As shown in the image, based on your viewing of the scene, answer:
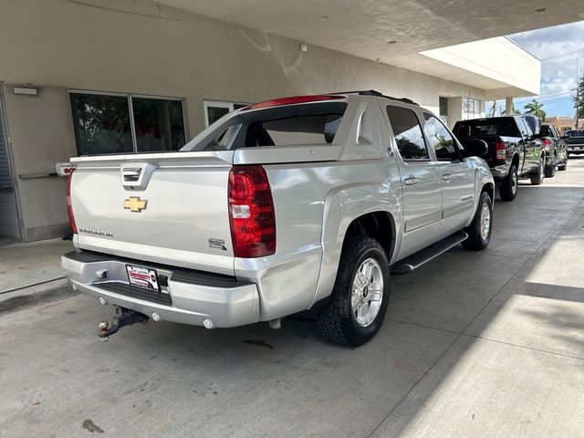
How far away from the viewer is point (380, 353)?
352 centimetres

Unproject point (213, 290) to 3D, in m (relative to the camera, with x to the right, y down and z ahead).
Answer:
(-0.47, 0.43, 2.67)

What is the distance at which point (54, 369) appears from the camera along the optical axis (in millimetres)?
3533

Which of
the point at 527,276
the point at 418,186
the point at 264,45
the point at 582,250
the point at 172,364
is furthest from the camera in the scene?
the point at 264,45

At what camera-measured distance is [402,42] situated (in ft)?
45.5

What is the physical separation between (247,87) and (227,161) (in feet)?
30.0

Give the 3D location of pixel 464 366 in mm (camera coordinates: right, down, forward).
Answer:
(1250, 1071, 3256)

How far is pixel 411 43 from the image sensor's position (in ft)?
46.1

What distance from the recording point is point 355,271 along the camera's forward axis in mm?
3418

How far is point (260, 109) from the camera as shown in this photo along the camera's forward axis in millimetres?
4617

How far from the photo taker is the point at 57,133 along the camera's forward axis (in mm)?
7793

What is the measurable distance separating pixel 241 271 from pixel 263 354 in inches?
47.5

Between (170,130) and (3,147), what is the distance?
317cm

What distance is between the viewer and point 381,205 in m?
3.69

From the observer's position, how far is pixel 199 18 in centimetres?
991

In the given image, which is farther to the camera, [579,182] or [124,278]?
[579,182]

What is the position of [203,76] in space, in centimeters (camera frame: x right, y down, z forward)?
(-200, -322, 1009)

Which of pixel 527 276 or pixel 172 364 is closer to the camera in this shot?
pixel 172 364

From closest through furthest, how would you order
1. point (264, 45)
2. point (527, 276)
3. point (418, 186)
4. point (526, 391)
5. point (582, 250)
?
point (526, 391) → point (418, 186) → point (527, 276) → point (582, 250) → point (264, 45)

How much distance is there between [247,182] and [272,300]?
29.3 inches

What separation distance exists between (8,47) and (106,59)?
164cm

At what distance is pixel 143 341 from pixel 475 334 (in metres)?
2.85

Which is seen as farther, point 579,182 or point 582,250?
point 579,182
